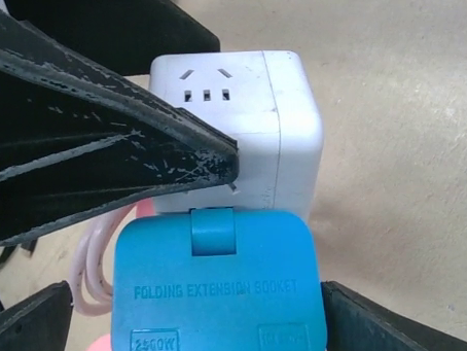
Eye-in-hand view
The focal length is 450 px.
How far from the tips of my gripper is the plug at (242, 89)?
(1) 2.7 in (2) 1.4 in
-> (1) 2.7 in
